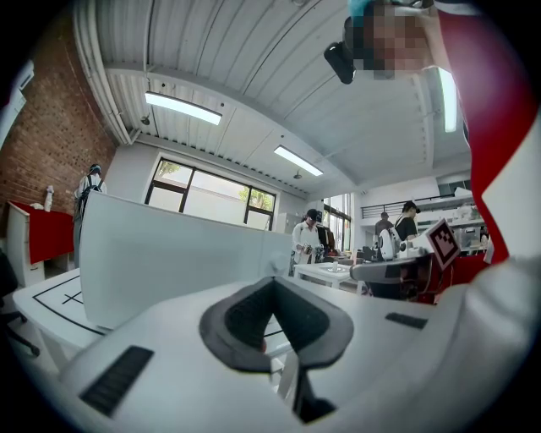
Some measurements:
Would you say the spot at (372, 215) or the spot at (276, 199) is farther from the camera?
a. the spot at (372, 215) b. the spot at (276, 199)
a.
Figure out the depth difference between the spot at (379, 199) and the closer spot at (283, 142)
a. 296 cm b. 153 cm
a.
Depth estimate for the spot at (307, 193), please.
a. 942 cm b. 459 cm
b.
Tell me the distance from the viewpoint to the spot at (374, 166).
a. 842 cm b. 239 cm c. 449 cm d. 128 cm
b.
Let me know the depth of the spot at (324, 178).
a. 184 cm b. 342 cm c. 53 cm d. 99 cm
b.
